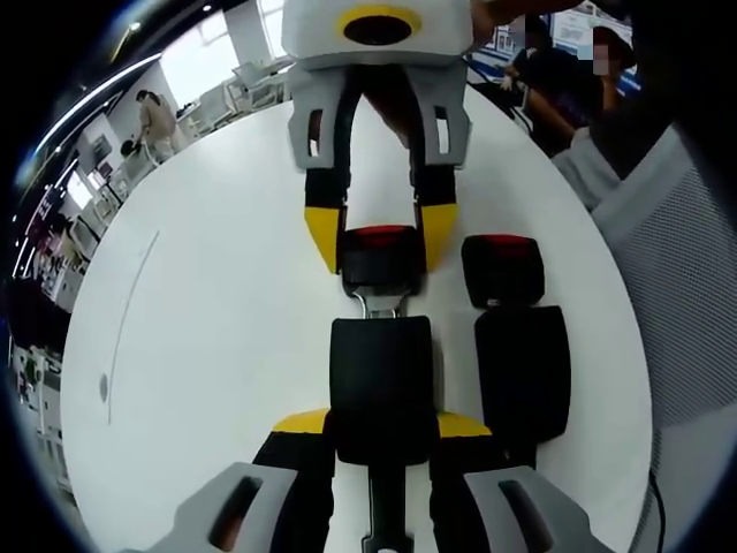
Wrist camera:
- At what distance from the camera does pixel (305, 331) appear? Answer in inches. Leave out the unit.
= 6.1
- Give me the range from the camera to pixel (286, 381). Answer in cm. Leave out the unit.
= 14.1
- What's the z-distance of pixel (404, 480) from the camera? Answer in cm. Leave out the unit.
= 10.2
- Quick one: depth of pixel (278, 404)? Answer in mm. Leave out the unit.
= 134
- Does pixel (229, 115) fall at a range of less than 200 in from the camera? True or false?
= True.
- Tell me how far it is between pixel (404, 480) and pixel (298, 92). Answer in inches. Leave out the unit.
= 8.6
